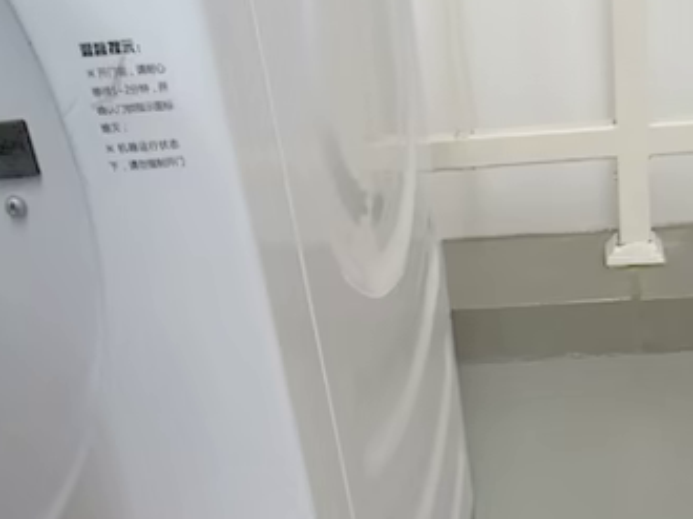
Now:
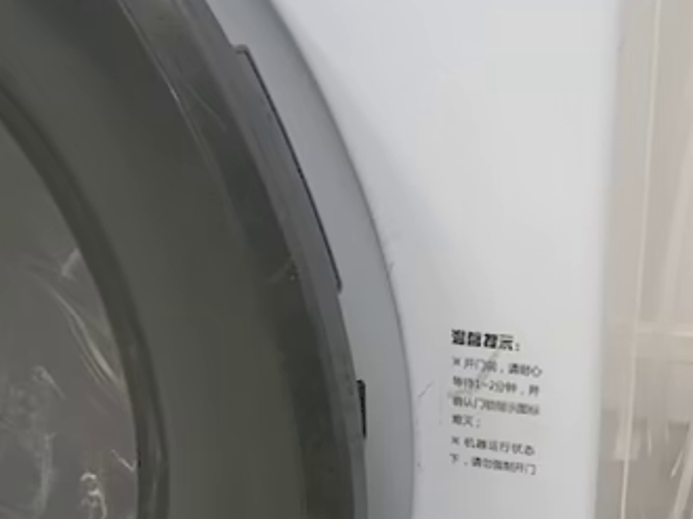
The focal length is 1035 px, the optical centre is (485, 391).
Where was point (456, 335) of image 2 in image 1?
[84, 47]
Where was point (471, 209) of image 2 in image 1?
out of view
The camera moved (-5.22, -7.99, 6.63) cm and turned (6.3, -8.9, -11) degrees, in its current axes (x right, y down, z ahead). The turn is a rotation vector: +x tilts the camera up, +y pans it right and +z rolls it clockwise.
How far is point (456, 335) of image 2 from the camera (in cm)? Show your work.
In image 1: (84, 47)
Lens distortion: small
Without the rotation = (84, 47) rotated by (-6.3, 8.9, 11) degrees = (325, 130)
Shift in y = 130 - 335 = -205 px
Pixels from centre = 130 - 391 = -261 px
Depth = (focal length × move down - pixels from centre × move ahead) / shift = (1035 × (-7.99) - (-261) × 6.63) / (-205) = (-8269.65 - (-1730.43)) / (-205) = -6539.22 / (-205) = 31.9 cm
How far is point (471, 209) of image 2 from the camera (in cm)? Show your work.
In image 1: out of view, so can't triangulate
Depth ≈ 30.3 cm
